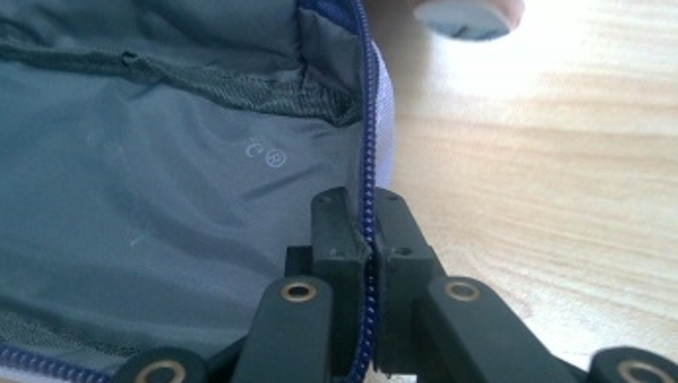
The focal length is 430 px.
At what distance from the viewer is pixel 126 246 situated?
0.108m

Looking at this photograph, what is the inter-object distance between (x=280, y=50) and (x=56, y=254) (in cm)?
9.4

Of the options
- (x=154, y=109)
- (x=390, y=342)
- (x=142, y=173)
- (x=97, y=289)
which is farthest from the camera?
(x=154, y=109)

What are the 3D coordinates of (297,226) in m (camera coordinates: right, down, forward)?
(-0.011, 0.009, 0.110)

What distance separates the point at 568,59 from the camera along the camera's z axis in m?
0.174

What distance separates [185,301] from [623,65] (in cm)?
18.1

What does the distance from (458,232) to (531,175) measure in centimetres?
3.4

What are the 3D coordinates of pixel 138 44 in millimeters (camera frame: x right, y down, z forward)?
(-78, -57, 161)

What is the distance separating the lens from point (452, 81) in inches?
6.61

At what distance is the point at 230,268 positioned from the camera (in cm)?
10.2

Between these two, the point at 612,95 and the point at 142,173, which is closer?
the point at 142,173

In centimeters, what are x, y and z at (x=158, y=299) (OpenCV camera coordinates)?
(-4.2, 2.5, 9.6)

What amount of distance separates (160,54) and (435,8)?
4.74 inches

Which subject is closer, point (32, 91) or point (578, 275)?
point (578, 275)

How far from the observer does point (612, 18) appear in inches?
7.31

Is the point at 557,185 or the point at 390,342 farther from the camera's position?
the point at 557,185

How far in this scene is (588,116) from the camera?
6.26 inches

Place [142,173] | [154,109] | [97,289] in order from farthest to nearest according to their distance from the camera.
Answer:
[154,109], [142,173], [97,289]

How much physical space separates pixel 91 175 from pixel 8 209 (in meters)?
0.025

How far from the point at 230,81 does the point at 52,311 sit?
9.3 centimetres

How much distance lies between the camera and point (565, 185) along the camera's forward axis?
144 millimetres

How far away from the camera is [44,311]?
9.5 cm

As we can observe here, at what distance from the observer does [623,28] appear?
0.183 meters
